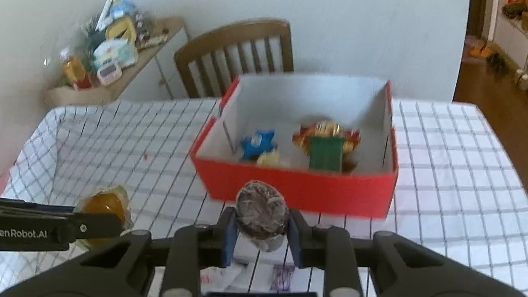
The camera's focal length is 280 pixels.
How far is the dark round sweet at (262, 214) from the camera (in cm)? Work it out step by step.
True size ~ 2.7 cm
Opposite edges: (243, 234), (281, 195)
Size in the image = sqrt((281 - 243)**2 + (234 - 195)**2) = 54 px
Distance from the camera = focal length * true size / size in the image = 280 * 2.7 / 54 = 14.0 cm
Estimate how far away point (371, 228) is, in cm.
37.6
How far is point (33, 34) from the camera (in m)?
0.700
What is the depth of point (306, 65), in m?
1.264
